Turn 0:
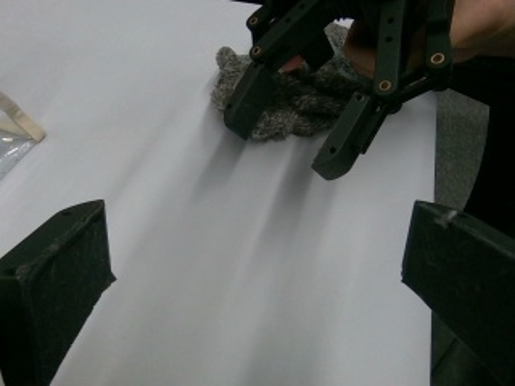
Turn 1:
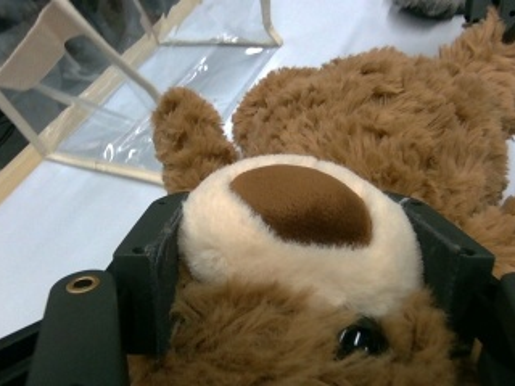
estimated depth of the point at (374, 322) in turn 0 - 20.5 cm
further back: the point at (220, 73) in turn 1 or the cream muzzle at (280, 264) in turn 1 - the point at (220, 73) in turn 1
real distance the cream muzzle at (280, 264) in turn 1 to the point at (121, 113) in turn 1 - 41.3 cm
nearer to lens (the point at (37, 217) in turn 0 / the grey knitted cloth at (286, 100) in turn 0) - the point at (37, 217) in turn 0
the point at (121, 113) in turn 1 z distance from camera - 43.4 cm
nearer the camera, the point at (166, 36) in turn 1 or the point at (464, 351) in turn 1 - the point at (464, 351) in turn 1
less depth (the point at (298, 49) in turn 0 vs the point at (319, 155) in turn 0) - the point at (319, 155) in turn 0
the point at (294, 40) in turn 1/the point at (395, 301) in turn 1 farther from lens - the point at (294, 40) in turn 1
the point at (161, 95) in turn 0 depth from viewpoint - 30.5 cm
